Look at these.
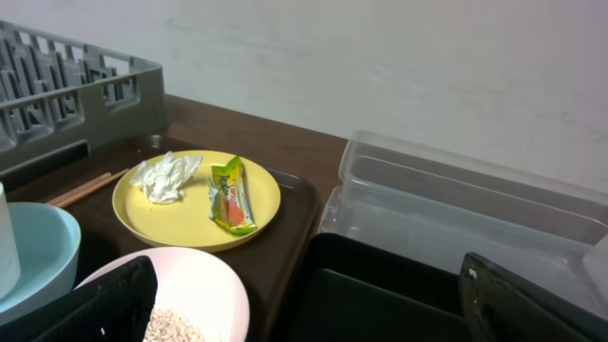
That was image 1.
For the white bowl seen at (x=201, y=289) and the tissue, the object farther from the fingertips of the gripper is the tissue.
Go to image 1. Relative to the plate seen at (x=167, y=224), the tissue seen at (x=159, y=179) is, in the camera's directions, 0.02 m left, 0.05 m up and 0.03 m forward.
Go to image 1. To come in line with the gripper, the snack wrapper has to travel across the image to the right.
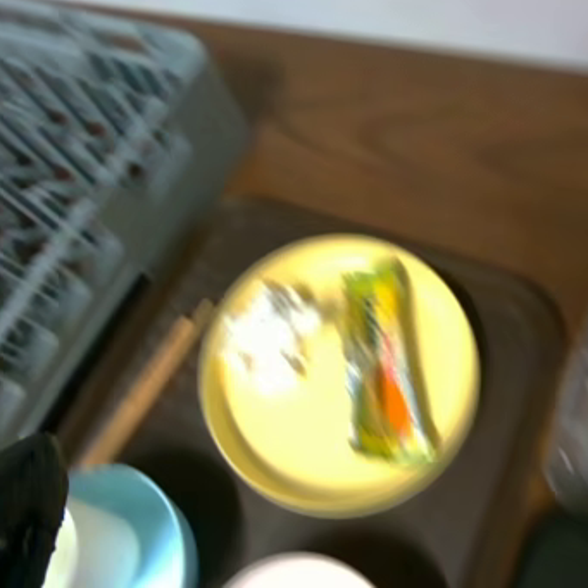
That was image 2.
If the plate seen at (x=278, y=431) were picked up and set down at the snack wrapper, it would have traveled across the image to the right.
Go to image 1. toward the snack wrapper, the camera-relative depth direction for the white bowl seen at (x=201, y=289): farther
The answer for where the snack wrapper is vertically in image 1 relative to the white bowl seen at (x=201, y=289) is up.
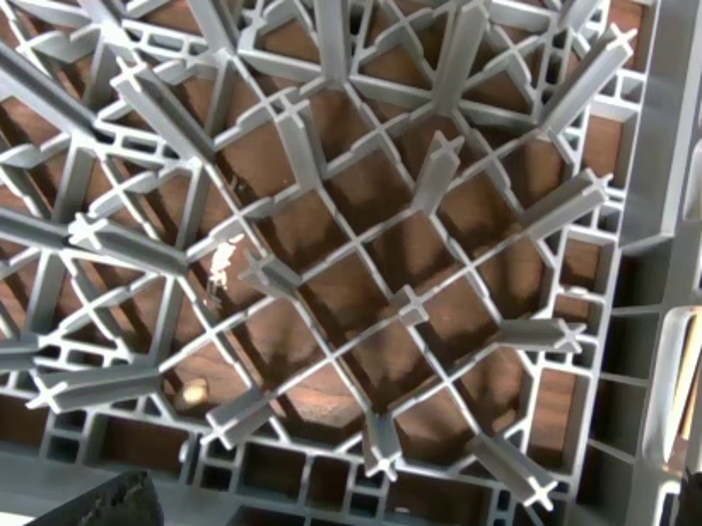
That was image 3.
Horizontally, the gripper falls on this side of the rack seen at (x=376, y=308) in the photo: right
